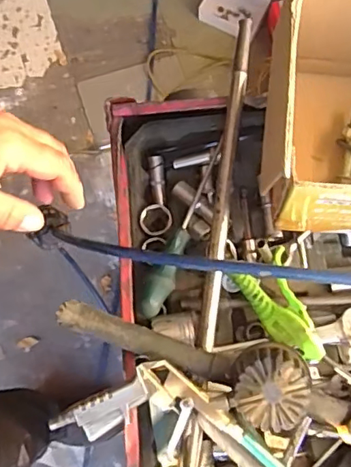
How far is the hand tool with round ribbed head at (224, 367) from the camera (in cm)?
49.4
